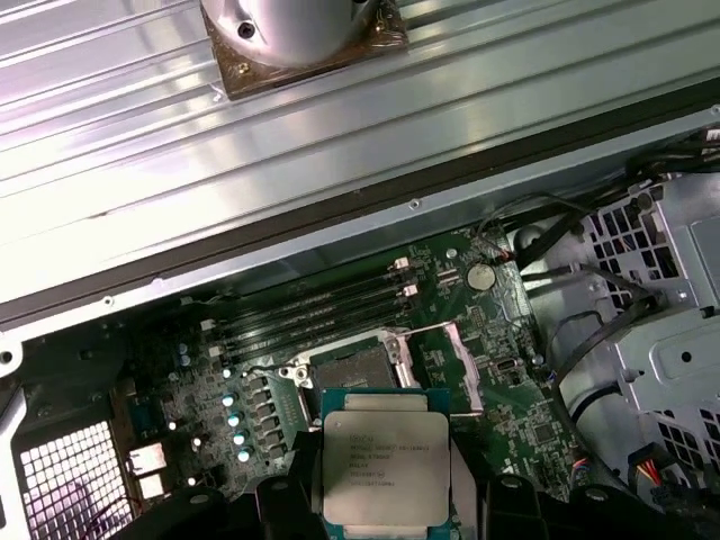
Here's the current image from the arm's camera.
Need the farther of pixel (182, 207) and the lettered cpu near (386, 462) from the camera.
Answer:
pixel (182, 207)
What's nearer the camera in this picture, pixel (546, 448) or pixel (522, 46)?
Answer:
pixel (546, 448)
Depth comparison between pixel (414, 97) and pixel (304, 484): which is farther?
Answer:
pixel (414, 97)
